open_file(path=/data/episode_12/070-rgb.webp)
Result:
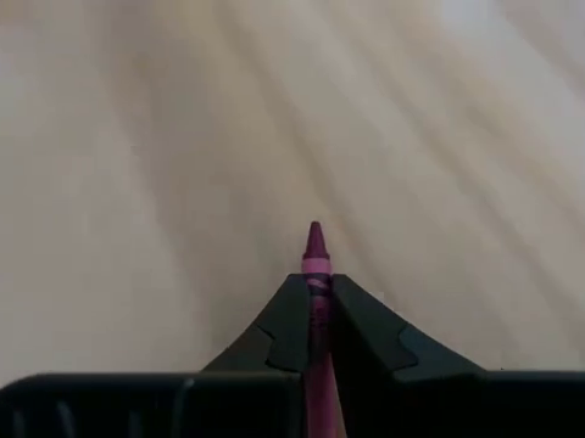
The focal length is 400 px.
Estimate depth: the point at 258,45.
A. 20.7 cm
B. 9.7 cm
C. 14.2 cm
C.
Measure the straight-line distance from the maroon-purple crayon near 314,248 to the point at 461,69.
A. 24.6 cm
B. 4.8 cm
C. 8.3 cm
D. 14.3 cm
C.
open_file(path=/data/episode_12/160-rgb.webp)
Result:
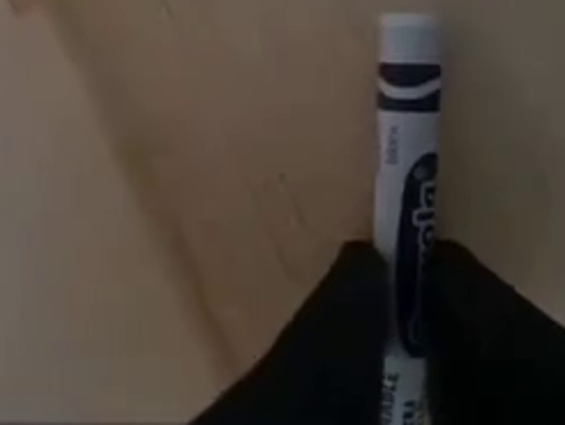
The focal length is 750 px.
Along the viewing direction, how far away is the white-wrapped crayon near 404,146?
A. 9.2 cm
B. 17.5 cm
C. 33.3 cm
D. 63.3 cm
A.
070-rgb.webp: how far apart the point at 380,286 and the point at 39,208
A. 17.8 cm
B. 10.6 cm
B.
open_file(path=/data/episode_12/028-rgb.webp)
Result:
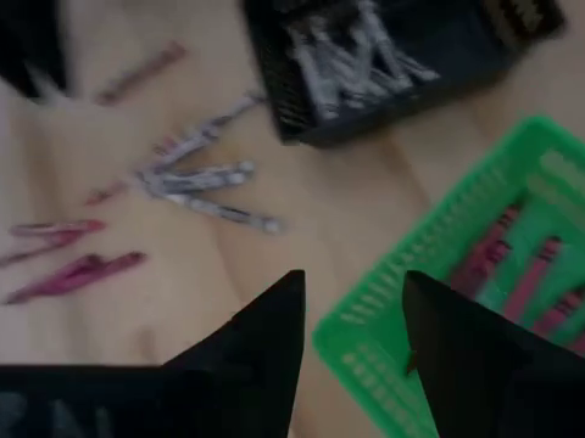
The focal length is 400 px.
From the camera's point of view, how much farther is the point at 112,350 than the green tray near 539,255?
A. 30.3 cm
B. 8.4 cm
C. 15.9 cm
B.
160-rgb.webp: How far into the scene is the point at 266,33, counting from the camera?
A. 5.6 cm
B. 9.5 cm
B.
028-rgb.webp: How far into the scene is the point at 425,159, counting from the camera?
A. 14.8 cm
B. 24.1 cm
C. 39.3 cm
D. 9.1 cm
B.
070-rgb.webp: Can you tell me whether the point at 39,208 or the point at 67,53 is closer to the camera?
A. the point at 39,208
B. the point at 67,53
A.
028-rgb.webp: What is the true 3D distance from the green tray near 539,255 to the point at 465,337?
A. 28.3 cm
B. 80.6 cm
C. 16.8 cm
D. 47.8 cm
C.
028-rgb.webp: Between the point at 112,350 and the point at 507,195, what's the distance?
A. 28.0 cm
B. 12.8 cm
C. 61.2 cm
A.
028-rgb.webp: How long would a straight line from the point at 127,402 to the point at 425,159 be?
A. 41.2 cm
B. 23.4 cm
B.
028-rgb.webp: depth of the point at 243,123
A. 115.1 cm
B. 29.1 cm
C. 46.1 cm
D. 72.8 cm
B.
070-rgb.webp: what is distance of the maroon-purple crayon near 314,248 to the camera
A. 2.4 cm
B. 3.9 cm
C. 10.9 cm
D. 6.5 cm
C.
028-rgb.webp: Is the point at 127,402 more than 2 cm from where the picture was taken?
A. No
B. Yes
B.
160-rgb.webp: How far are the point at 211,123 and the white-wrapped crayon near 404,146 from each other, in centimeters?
2.6 cm
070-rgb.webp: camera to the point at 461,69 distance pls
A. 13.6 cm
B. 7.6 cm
A.
